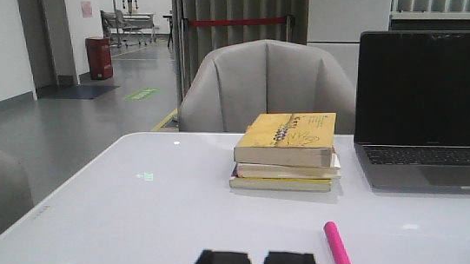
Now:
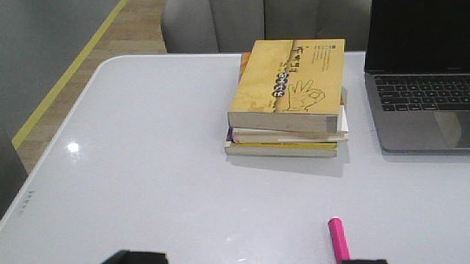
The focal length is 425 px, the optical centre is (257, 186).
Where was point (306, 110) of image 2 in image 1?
[303, 146]
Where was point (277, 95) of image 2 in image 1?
[278, 139]
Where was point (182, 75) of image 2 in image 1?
[193, 144]
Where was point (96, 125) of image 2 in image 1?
[113, 169]
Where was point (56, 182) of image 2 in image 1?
[71, 202]
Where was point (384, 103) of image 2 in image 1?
[372, 160]
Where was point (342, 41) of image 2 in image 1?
[334, 114]
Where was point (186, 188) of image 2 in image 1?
[191, 208]
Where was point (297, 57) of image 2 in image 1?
[295, 121]
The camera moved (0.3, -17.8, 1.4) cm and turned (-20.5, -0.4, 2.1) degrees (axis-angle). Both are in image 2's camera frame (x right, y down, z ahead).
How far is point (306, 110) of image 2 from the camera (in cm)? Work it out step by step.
Same point in image 1: (303, 146)
Lens distortion: small
Without the rotation = (303, 146) rotated by (20.5, 0.4, -2.1) degrees = (306, -22)
Disparity in y = -22 - 110 = -132 px
Pixels from centre = -22 - 186 = -208 px
Depth = (focal length * move down - pixels from centre * move ahead) / disparity = (425 * (-17.8) - (-208) * 1.4) / (-132) = (-7565 - (-291.2)) / (-132) = -7273.8 / (-132) = 55.1 cm
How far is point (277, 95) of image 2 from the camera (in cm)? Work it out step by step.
Same point in image 1: (278, 139)
Lens distortion: small
Without the rotation = (278, 139) rotated by (20.5, 0.4, -2.1) degrees = (279, -30)
Disparity in y = -30 - 95 = -125 px
Pixels from centre = -30 - 186 = -216 px
Depth = (focal length * move down - pixels from centre * move ahead) / disparity = (425 * (-17.8) - (-216) * 1.4) / (-125) = (-7565 - (-302.4)) / (-125) = -7262.6 / (-125) = 58.1 cm
